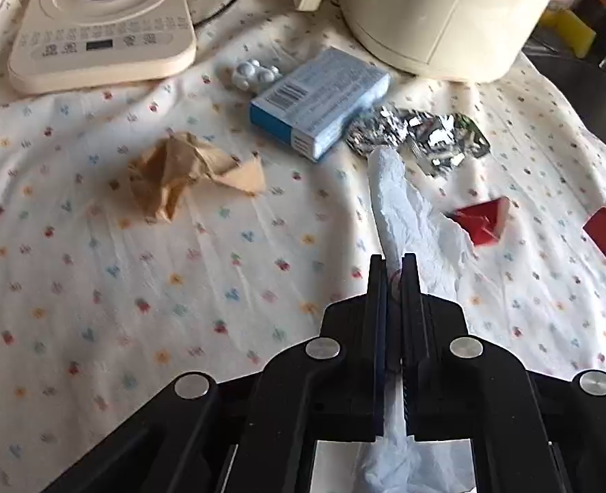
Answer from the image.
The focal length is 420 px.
How far is the cloth at (116, 305) from where the picture was taken? -> Roughly 223 millimeters.
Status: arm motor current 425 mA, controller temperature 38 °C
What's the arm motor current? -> 425 mA.
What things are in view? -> A black gripper, a blue and white box, crumpled silver foil, crumpled brown paper, white tissue-like paper, red scraps, a small clear bumpy item, a cream appliance with buttons and a cream container on a patterned cloth.
Please identify which of the cream cooktop at (102, 31) and the crumpled brown paper at (184, 175) is nearest the camera. -> Looks like the crumpled brown paper.
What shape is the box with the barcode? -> Rectangular.
More than 800 millimeters between the camera and the spot at (254, 74)? -> no
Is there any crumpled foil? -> Yes, there is.
